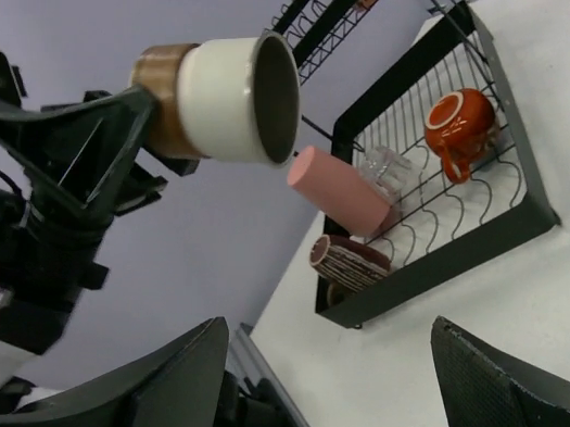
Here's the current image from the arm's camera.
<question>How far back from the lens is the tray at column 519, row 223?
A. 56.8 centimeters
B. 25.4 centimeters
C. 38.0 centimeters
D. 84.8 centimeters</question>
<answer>C. 38.0 centimeters</answer>
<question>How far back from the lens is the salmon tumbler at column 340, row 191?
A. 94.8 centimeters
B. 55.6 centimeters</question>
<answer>B. 55.6 centimeters</answer>
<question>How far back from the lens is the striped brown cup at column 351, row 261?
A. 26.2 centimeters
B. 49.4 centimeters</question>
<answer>B. 49.4 centimeters</answer>
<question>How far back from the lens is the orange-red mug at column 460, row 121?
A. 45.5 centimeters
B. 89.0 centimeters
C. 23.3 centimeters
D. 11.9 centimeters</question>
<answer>A. 45.5 centimeters</answer>
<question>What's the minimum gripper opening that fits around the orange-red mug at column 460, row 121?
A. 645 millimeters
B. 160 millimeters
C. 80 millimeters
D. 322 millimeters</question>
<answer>C. 80 millimeters</answer>
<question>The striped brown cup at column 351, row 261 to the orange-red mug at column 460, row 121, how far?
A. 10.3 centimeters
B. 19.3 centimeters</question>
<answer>B. 19.3 centimeters</answer>
